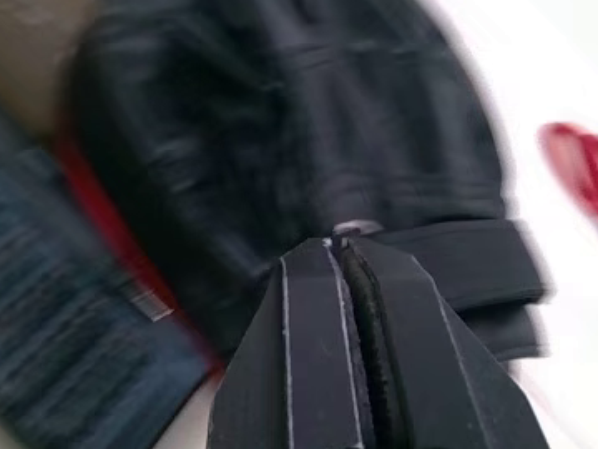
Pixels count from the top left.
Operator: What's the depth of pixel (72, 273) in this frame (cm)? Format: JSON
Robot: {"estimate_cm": 22.8}
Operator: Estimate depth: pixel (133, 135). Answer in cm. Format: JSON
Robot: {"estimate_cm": 20.9}
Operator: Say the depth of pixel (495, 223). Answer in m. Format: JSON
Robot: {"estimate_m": 0.252}
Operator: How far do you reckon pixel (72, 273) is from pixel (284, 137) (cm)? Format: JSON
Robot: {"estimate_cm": 8.9}
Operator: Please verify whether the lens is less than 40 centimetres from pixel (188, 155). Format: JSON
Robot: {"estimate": true}
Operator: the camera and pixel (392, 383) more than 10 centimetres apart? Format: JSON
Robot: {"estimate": false}
